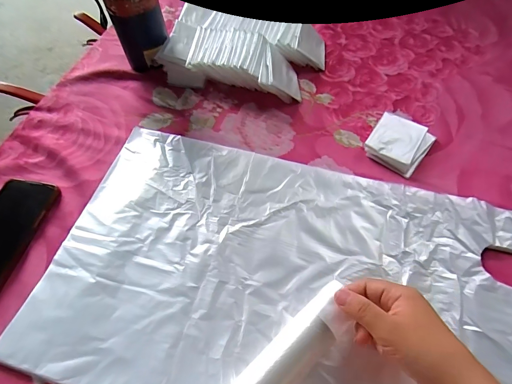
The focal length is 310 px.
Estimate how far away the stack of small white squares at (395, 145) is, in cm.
43.5
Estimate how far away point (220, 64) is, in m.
0.482
